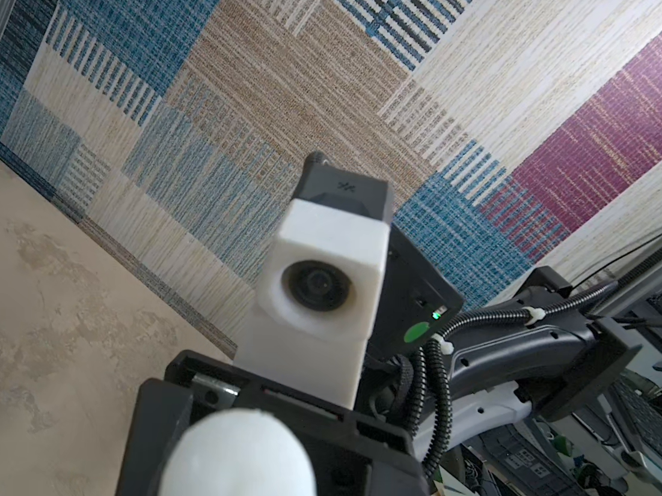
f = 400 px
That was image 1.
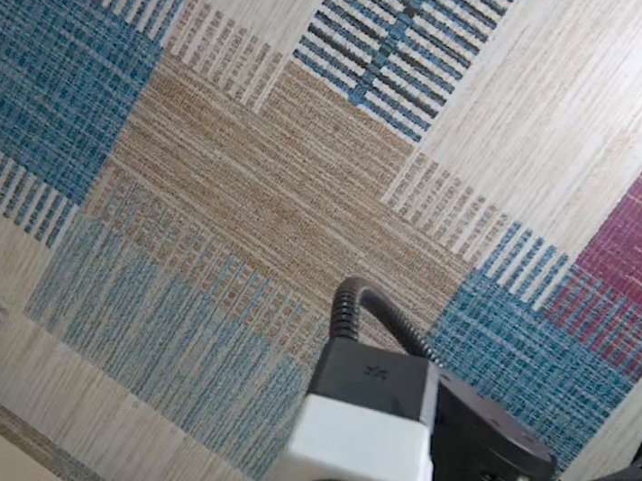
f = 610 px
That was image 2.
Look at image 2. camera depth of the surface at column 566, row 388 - 700 mm
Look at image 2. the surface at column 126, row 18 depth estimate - 643 mm
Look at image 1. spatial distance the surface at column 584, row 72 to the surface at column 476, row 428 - 464 mm
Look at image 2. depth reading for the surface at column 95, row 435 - 695 mm
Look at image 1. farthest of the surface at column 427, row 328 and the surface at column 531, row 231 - The surface at column 531, row 231
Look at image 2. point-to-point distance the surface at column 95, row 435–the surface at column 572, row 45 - 655 mm
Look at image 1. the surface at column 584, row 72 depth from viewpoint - 635 mm
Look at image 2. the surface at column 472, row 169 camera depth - 668 mm
